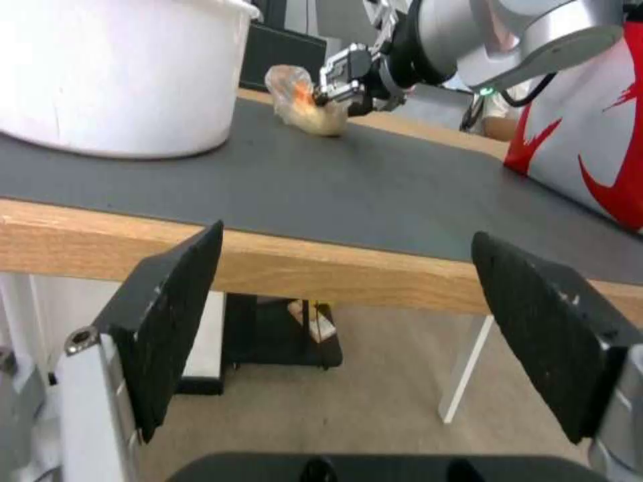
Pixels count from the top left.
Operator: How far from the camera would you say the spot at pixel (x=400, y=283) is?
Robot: ~0.209 m
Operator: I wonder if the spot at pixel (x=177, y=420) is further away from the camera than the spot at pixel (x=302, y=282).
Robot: Yep
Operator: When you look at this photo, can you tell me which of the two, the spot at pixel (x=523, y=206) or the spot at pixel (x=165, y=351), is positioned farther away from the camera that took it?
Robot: The spot at pixel (x=523, y=206)
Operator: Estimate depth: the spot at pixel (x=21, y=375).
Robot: ~0.071 m
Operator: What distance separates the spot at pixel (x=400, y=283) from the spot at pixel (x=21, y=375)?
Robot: ~0.181 m
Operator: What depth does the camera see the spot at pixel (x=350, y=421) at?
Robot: ~1.111 m
